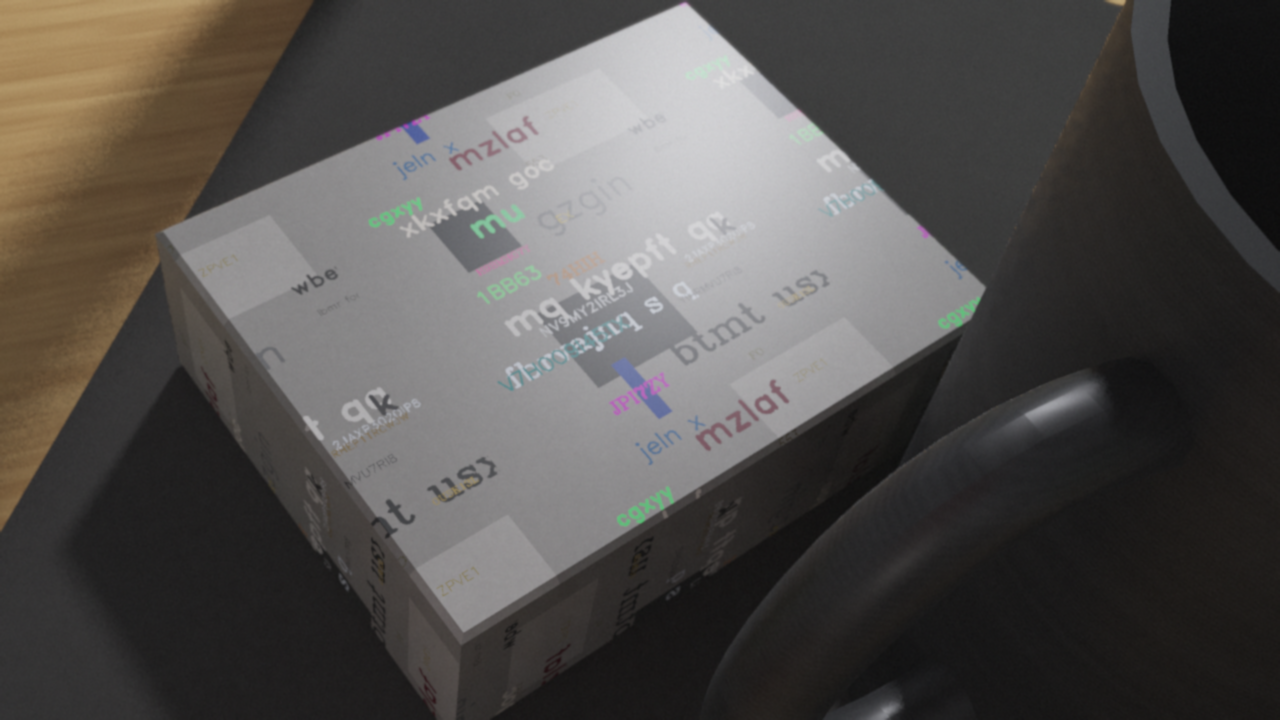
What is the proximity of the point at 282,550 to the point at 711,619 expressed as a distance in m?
0.056

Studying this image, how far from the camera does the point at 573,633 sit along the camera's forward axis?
0.617 feet

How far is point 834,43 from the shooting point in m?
0.273

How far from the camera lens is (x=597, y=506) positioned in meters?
0.179

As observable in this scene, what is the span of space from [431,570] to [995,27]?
0.535ft

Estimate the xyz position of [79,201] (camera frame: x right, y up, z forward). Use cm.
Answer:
(-8.7, 2.5, 24.2)

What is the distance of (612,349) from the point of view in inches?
7.56

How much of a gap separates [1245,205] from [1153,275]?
68 millimetres

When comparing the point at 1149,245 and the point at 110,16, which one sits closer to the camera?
the point at 1149,245

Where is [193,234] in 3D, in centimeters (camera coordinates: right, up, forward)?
(-5.6, 1.6, 19.4)

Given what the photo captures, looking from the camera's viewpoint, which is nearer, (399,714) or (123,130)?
(399,714)

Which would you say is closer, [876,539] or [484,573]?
[876,539]

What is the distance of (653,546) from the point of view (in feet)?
0.604

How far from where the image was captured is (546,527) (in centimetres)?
17.6

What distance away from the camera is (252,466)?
0.209 m

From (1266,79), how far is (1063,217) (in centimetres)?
4.5

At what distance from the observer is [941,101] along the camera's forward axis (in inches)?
10.55
